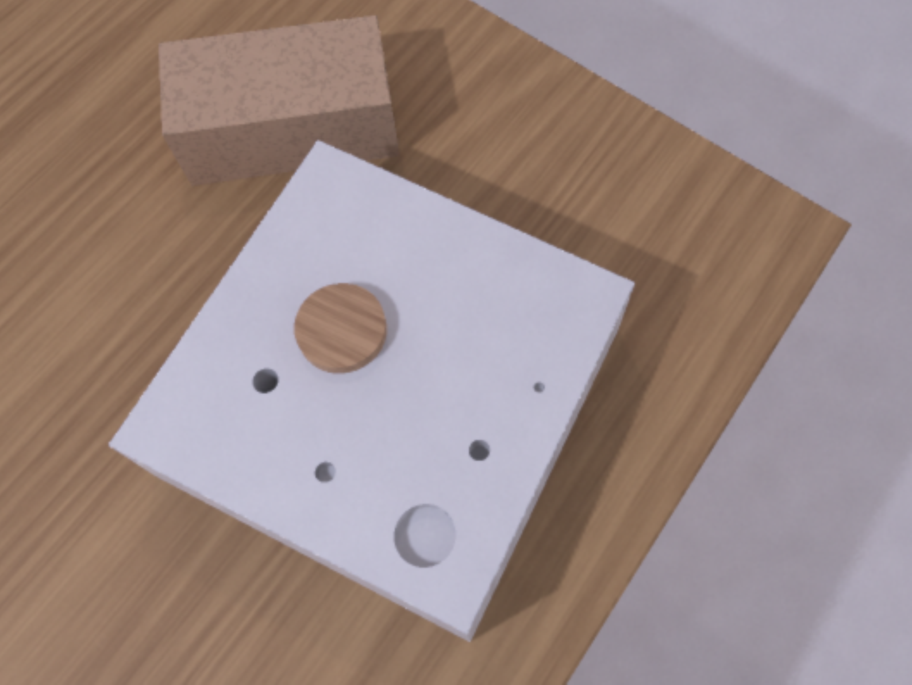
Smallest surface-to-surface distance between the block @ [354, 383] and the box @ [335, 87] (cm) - 2.4 cm
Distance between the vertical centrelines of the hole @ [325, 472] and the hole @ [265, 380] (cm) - 5.6 cm
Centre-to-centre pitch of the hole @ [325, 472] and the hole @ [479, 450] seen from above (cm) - 7.4 cm
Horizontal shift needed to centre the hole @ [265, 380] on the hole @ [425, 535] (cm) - 11.1 cm
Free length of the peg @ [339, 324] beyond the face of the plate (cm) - 0.9 cm
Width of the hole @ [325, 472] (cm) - 1.0 cm
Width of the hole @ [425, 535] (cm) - 2.9 cm
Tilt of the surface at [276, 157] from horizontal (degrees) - 90°
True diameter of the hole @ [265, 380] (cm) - 1.3 cm
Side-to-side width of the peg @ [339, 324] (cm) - 4.5 cm
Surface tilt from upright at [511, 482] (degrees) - 90°
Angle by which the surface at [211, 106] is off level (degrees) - 0°
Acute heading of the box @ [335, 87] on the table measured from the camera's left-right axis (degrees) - 9°
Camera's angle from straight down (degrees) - 20°
